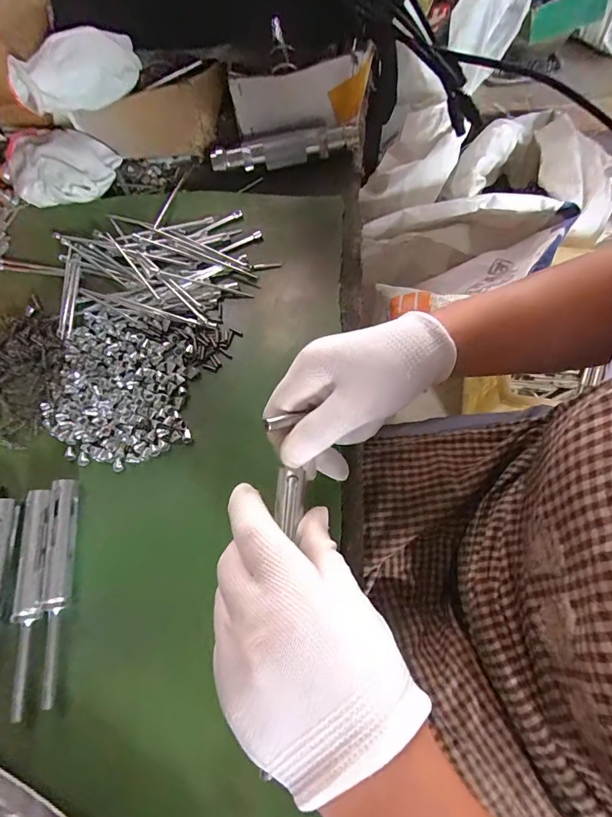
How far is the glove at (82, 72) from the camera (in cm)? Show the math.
Opposite edges: (13, 93), (138, 56)
Physical size ≈ 10.7 cm
Apparent size = √((138 − 13)² + (93 − 56)²) = 130 px
Focal length ≈ 400 px
Distance = focal length × physical size ÷ apparent size = 400 × 10.7 ÷ 130 = 32.9 cm
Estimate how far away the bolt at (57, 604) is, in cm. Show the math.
Opposite edges: (66, 479), (47, 710)
Physical size ≈ 15.9 cm
Apparent size = √((66 − 47)² + (710 − 479)²) = 232 px
Distance = focal length × physical size ÷ apparent size = 400 × 15.9 ÷ 232 = 27.4 cm
